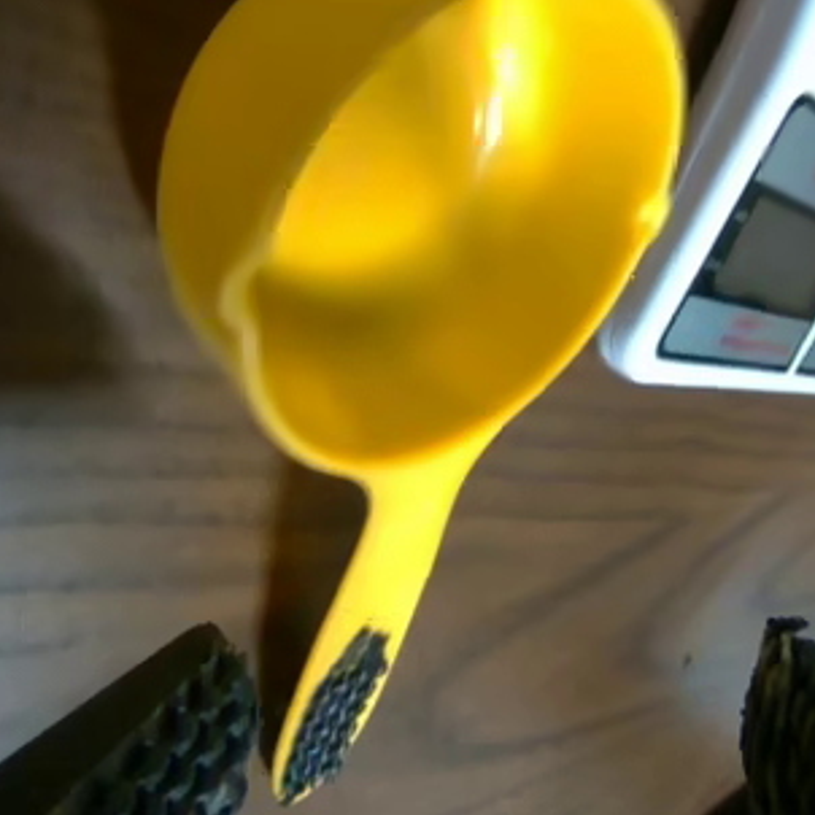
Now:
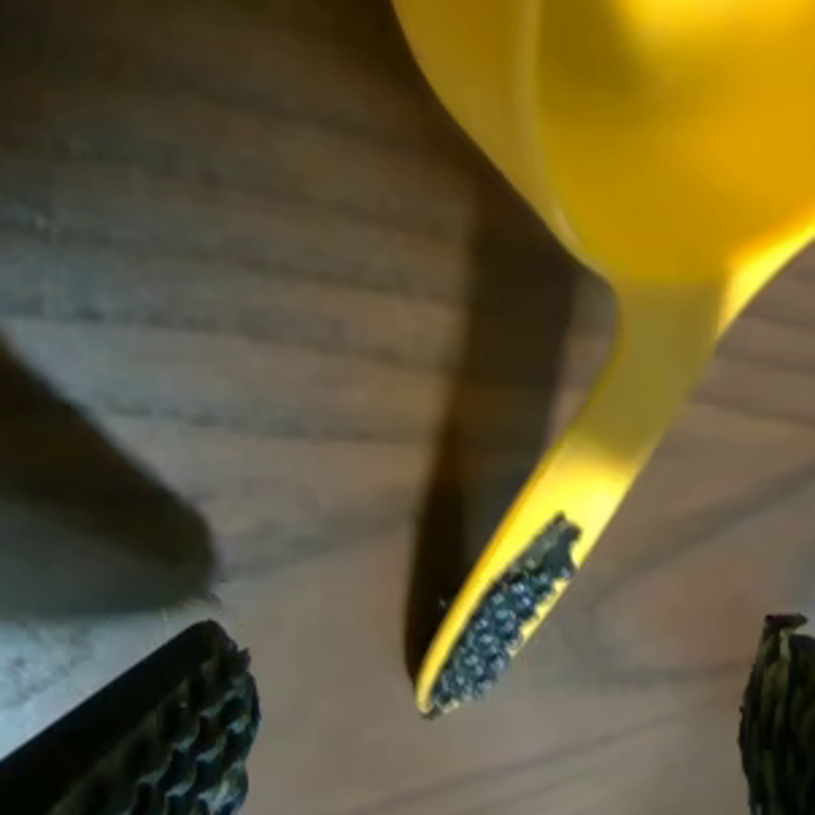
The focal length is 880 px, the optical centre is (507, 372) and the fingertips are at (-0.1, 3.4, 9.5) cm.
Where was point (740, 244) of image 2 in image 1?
[457, 428]
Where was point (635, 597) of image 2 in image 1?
[469, 683]
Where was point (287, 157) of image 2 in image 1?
[123, 399]
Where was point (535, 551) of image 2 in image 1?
[351, 657]
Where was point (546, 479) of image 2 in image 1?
[344, 602]
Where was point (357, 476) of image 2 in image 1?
[199, 613]
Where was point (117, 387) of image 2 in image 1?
out of view
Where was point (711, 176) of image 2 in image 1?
[428, 380]
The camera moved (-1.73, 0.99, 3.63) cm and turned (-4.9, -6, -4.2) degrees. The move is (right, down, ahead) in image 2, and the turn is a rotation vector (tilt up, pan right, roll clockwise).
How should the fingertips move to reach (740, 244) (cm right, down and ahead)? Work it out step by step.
In image 1: (457, 428)
Lens distortion: small
Without the rotation = (457, 428) rotated by (4.9, 6, 4.2) degrees = (548, 352)
Parallax in x = 548 − 740 = -192 px
Pixels from centre = 548 − 507 = 41 px
Depth = (focal length × move right − pixels from centre × move ahead) / parallax = (880 × (-1.73) − 41 × 3.63) / (-192) = (-1522.4 − 148.83) / (-192) = -1671.23 / (-192) = 8.7 cm
Right of the camera = (x − centre x) × depth / focal length = (740 − 507) × 8.7 / 880 = 2.3 cm
Down from the camera = (y − centre y) × depth / focal length = (244 − 372) × 8.7 / 880 = -1.3 cm
From the fingertips = (right, down, depth) − fingertips = (2.3, -1.3, 8.7) − (-0.1, 3.4, 9.5) = (2.4, -4.7, -0.8) cm
Would the fingertips close on that exact spot? no
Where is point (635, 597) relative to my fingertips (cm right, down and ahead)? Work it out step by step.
In image 1: (469, 683)
Lens distortion: small
Without the rotation = (469, 683) rotated by (4.9, 6, 4.2) degrees = (542, 600)
Parallax in x = 542 − 635 = -93 px
Pixels from centre = 542 − 507 = 35 px
Depth = (focal length × move right − pixels from centre × move ahead) / parallax = (880 × (-1.73) − 35 × 3.63) / (-93) = (-1522.4 − 127.05) / (-93) = -1649.45 / (-93) = 17.7 cm
Right of the camera = (x − centre x) × depth / focal length = (635 − 507) × 17.7 / 880 = 2.6 cm
Down from the camera = (y − centre y) × depth / focal length = (597 − 372) × 17.7 / 880 = 4.5 cm
From the fingertips = (right, down, depth) − fingertips = (2.6, 4.5, 17.7) − (-0.1, 3.4, 9.5) = (2.7, 1.1, 8.2) cm
Would the fingertips close on that exact spot? no
